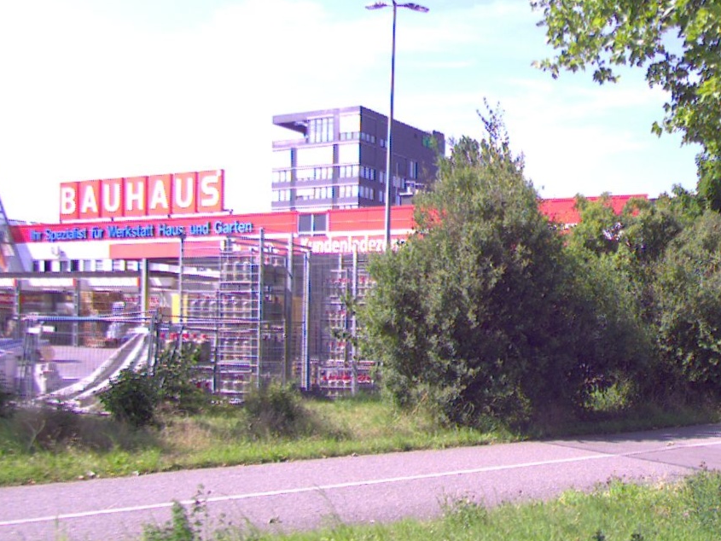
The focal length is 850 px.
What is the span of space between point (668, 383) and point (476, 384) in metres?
5.19

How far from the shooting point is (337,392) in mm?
23540

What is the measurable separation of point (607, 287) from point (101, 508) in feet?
32.5

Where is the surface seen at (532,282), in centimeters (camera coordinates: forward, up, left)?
(1280, -15, -262)

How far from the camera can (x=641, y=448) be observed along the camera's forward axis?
10.8 metres

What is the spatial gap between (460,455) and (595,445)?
2.11 metres

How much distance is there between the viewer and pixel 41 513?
7.40 metres

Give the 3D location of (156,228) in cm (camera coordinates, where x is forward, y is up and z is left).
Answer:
(6521, 271, 1405)

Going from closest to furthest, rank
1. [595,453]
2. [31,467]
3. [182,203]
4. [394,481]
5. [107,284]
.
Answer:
[394,481] → [31,467] → [595,453] → [107,284] → [182,203]

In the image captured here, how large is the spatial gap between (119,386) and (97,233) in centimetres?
5552

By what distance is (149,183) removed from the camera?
66117mm

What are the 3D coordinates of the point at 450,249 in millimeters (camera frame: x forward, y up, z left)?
(13503, 332, -1439)

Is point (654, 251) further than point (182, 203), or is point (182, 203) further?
point (182, 203)

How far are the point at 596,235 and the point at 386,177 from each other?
40.0 ft

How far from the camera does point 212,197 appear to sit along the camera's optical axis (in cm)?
6232

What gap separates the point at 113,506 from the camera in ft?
24.8

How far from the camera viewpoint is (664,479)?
8.29 m

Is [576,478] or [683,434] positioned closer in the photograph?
[576,478]

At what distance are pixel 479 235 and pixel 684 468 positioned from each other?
16.3 feet

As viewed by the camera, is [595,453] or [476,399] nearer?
[595,453]

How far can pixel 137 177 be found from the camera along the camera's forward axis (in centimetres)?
6685

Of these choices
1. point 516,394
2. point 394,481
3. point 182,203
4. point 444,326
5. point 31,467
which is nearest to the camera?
point 394,481

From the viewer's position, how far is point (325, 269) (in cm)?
2228
